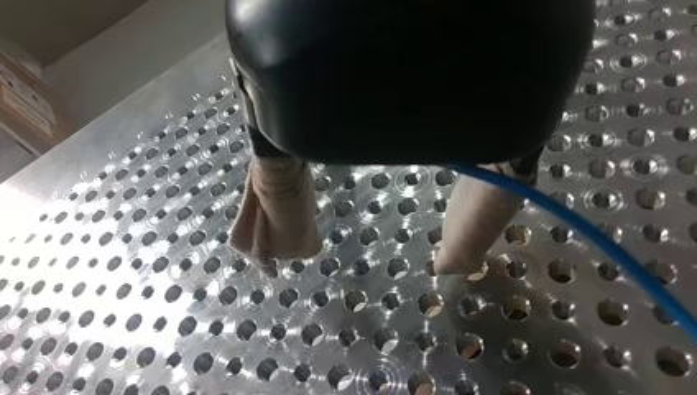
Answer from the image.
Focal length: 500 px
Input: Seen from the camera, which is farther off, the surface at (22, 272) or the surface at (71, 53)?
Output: The surface at (71, 53)
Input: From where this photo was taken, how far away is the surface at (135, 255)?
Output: About 23.8 cm
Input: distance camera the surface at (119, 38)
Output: About 205.4 cm
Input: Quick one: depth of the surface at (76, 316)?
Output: About 22.7 cm
